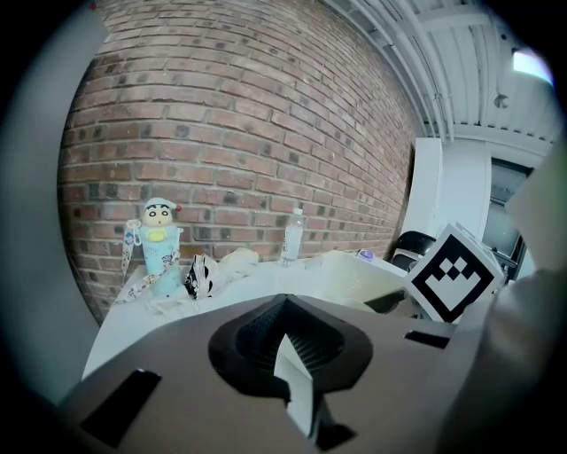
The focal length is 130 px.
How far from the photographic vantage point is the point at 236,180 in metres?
0.38

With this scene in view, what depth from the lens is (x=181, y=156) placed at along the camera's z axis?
29.0cm

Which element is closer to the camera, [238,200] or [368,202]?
[238,200]

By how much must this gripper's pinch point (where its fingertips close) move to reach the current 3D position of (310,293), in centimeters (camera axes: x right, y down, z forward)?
(5.7, 9.5, 18.2)

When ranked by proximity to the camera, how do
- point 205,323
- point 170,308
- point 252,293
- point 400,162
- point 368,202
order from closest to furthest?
point 205,323 < point 170,308 < point 252,293 < point 368,202 < point 400,162

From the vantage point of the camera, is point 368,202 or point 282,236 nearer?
point 282,236

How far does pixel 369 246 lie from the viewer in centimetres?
90.9

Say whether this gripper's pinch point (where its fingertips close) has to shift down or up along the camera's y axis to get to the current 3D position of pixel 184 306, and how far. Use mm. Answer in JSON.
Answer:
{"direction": "down", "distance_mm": 111}

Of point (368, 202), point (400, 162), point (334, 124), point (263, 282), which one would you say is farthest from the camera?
point (400, 162)

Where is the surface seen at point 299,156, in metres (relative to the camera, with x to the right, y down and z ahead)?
(0.059, -0.266, 0.450)

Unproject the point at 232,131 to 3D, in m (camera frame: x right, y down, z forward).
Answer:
(-0.148, -0.289, 0.330)

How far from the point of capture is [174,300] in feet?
0.69

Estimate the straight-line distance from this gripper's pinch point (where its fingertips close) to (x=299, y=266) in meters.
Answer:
0.13

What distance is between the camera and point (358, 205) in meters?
0.69

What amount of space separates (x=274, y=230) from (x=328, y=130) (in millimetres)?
471

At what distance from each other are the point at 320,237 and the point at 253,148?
46.4cm

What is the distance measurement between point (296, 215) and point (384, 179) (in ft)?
2.62

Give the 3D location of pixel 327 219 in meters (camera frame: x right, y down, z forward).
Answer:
(0.208, -0.047, 0.607)

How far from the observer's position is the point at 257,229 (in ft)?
1.52

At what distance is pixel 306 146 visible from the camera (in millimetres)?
450

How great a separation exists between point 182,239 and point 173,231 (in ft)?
0.52

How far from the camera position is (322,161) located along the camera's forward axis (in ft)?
1.65

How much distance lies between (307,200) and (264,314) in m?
0.50

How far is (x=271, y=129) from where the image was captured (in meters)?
0.38

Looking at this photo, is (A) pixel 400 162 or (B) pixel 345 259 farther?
(A) pixel 400 162

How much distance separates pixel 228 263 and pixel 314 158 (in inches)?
18.89

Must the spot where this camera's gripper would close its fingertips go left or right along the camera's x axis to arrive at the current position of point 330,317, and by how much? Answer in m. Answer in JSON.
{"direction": "right", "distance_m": 0.019}
